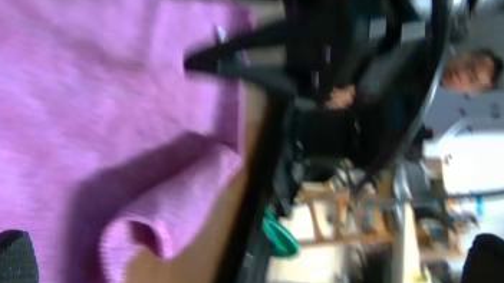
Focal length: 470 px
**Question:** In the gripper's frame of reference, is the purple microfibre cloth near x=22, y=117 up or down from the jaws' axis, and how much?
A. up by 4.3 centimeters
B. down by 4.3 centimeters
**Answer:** B. down by 4.3 centimeters

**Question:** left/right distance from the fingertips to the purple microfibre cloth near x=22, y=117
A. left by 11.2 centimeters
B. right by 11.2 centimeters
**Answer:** A. left by 11.2 centimeters

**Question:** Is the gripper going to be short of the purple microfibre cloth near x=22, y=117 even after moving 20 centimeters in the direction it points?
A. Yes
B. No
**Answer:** B. No

